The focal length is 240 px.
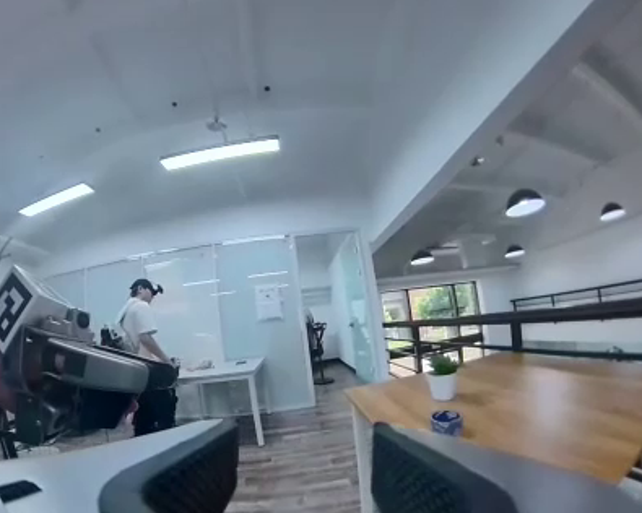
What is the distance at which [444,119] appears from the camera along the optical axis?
1761mm

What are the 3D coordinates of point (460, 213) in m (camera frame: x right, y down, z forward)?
(3.479, -1.162, 5.864)

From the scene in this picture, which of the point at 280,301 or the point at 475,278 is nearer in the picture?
the point at 280,301

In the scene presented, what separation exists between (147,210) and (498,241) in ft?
25.214

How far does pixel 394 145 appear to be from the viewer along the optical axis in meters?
2.685

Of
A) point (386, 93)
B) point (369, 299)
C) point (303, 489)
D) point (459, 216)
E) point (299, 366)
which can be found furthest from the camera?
point (459, 216)

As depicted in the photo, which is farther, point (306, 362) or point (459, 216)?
point (459, 216)

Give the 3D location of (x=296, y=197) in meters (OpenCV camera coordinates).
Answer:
(-0.350, -0.876, 3.638)

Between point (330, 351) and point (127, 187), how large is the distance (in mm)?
5242

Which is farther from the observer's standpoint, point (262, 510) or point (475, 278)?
point (475, 278)

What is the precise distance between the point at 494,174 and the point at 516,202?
2.229 meters

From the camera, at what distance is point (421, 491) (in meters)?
0.053

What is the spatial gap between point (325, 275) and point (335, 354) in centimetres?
195.9

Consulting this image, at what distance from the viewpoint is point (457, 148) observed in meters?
1.664

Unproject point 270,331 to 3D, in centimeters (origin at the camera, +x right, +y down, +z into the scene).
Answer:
(-65.6, 97.5, 305.0)

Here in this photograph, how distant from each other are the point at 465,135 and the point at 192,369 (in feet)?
11.325

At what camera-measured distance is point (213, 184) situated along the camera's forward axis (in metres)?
3.497

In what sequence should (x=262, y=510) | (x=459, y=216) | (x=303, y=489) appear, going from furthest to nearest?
1. (x=459, y=216)
2. (x=303, y=489)
3. (x=262, y=510)

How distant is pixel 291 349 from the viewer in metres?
3.031

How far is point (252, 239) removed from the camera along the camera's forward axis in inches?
132.74

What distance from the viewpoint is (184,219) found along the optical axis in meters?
3.351

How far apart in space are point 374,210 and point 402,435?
11.492 ft

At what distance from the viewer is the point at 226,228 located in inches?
132.92
